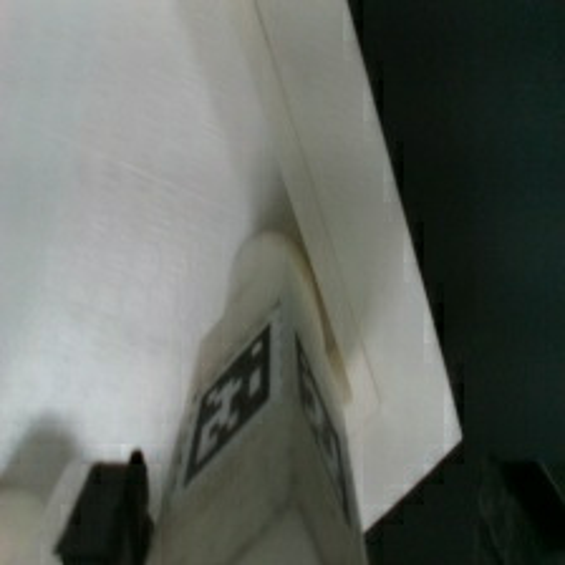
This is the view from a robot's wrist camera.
Operator: How far does the camera sit from pixel (119, 39)? (Unit: cm)
Robot: 12.9
Operator: Which object, pixel (84, 455) or pixel (377, 172), has more distance to the camera?
Robot: pixel (84, 455)
Operator: Please report the distance between the lens and pixel (208, 483). (Unit: cm)
Robot: 7.2
Operator: Could you check if pixel (281, 107) is closer to the camera than 20cm?
Robot: yes
Operator: What distance separates pixel (119, 39) from pixel (36, 165)? (Unit: cm)
Robot: 3.8
Operator: Compute the depth of pixel (546, 336) in camera coordinates. (Unit: cm)
Robot: 15.6
Operator: How long would a straight line from pixel (208, 483) to pixel (281, 107) be? (Unit: cm)
Robot: 6.2
